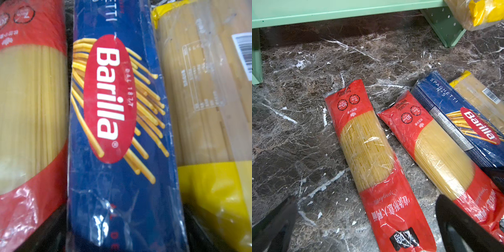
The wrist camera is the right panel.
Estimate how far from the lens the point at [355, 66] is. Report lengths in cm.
34.0 cm
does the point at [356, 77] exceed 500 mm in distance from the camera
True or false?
false
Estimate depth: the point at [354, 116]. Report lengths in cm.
25.2 cm
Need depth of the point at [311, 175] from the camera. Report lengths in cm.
23.6 cm
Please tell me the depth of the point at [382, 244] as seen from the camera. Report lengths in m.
0.206 m
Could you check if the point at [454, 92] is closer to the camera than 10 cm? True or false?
false
